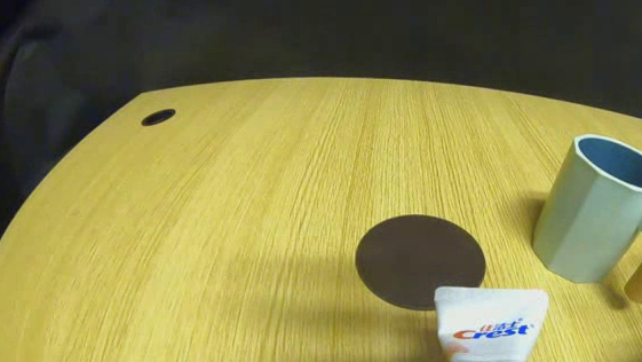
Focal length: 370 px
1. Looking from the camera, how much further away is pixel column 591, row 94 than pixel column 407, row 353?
380 millimeters
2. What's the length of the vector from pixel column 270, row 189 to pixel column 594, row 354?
355 millimeters
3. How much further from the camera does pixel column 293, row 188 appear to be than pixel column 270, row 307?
130 millimeters
